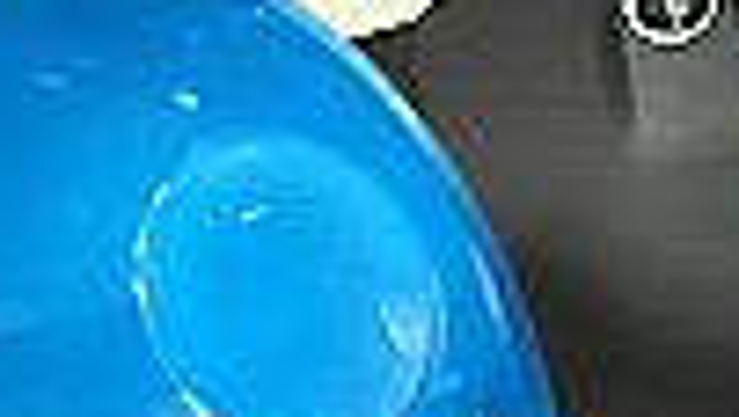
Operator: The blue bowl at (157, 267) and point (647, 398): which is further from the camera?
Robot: point (647, 398)
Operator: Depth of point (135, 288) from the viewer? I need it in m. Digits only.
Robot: 0.207
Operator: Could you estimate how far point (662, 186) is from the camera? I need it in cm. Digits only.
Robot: 39.1
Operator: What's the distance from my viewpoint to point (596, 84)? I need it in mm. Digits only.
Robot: 416
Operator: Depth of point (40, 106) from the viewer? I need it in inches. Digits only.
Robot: 6.9
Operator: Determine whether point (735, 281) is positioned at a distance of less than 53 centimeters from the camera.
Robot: Yes
